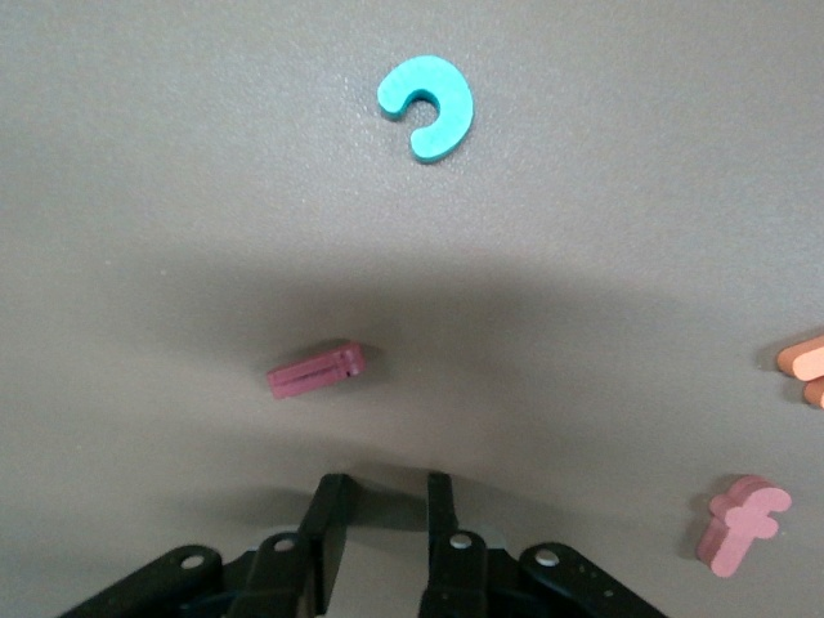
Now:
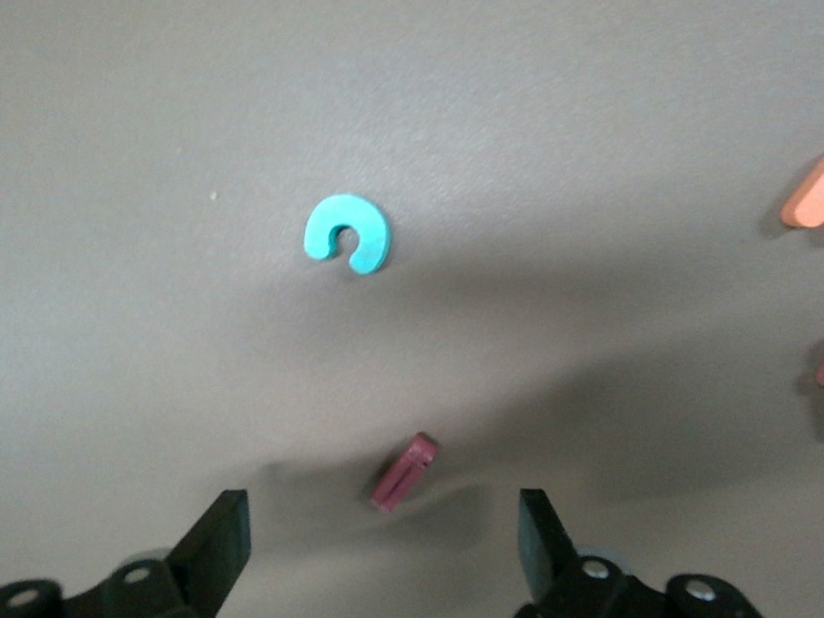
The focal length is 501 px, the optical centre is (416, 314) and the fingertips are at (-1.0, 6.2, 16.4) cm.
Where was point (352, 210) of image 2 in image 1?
[449, 86]
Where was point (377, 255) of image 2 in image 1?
[441, 148]
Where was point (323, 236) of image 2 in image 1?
[404, 91]
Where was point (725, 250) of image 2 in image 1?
[719, 352]
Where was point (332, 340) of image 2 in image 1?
[332, 200]
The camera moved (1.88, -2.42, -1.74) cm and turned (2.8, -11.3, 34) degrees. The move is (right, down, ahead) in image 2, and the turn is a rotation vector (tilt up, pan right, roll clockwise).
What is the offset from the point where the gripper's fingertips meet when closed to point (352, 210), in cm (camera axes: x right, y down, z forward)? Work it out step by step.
Same point in image 1: (449, 86)
Lens distortion: small
Corrected for the turn = (449, 86) rotated by (-2.8, 11.3, -34) degrees = (417, 104)
Shift in y = 104 - 210 = -106 px
Pixels from centre = 104 - 314 = -210 px
Depth = (focal length * move down - pixels from centre * move ahead) / shift = (501 * (-2.42) - (-210) * (-1.74)) / (-106) = (-1212.42 - 365.4) / (-106) = -1577.82 / (-106) = 14.9 cm
Right of the camera = (x - centre x) * depth / focal length = (352 - 416) * 14.9 / 501 = -1.9 cm
Down from the camera = (y - centre y) * depth / focal length = (210 - 314) * 14.9 / 501 = -3.1 cm
From the fingertips = (right, down, depth) - fingertips = (-1.9, -3.1, 14.9) - (-1.0, 6.2, 16.4) = (-0.9, -9.3, -1.5) cm
Between the fingers? no
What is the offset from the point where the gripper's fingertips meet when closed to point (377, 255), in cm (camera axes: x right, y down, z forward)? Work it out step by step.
Same point in image 1: (441, 148)
Lens distortion: small
Corrected for the turn = (441, 148) rotated by (-2.8, 11.3, -34) degrees = (444, 158)
Shift in y = 158 - 255 = -97 px
Pixels from centre = 158 - 314 = -156 px
Depth = (focal length * move down - pixels from centre * move ahead) / shift = (501 * (-2.42) - (-156) * (-1.74)) / (-97) = (-1212.42 - 271.44) / (-97) = -1483.86 / (-97) = 15.3 cm
Right of the camera = (x - centre x) * depth / focal length = (377 - 416) * 15.3 / 501 = -1.2 cm
Down from the camera = (y - centre y) * depth / focal length = (255 - 314) * 15.3 / 501 = -1.8 cm
From the fingertips = (right, down, depth) - fingertips = (-1.2, -1.8, 15.3) - (-1.0, 6.2, 16.4) = (-0.2, -8.0, -1.1) cm
Between the fingers? no
